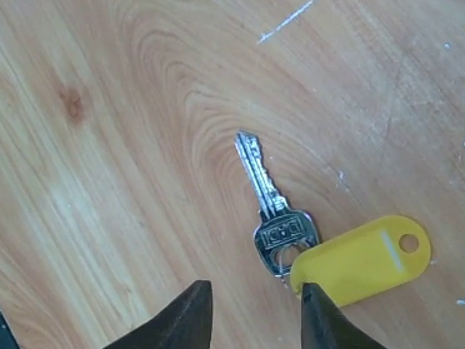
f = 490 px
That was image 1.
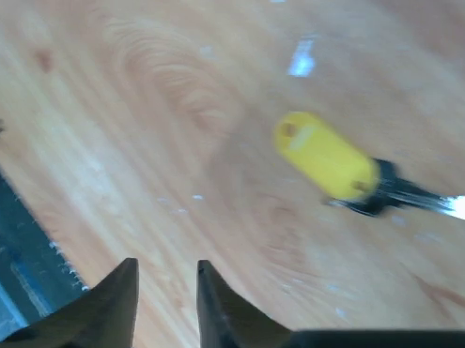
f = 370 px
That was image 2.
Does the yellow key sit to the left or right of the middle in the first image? right
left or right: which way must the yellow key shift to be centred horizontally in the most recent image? left
